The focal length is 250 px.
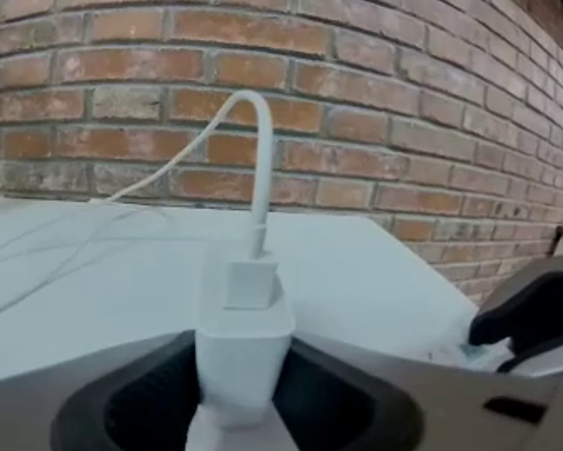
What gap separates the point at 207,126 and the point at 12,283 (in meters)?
0.313

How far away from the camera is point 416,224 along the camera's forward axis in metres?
0.518

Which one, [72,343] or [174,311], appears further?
[174,311]

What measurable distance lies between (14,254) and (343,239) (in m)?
0.417

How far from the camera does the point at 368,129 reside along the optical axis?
40.9cm

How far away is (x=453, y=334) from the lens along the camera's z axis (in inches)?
8.01

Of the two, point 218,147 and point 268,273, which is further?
point 218,147

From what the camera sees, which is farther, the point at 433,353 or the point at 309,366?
the point at 433,353

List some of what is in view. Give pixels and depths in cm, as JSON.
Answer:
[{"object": "brick wall", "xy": [368, 82], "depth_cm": 37.7}, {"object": "white charger", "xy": [243, 341], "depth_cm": 7.8}]

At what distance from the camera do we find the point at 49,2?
199mm

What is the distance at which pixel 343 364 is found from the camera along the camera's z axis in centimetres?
7.4

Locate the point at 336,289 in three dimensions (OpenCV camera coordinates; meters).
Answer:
(0.055, 0.064, 0.251)

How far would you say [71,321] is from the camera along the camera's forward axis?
0.479 feet

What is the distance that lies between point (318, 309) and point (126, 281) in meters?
0.176

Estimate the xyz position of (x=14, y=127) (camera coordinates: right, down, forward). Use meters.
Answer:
(-0.436, -0.160, 0.259)

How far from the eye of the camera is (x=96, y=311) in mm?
163

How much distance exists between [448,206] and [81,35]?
2.473 feet

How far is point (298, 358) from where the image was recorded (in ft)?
0.278
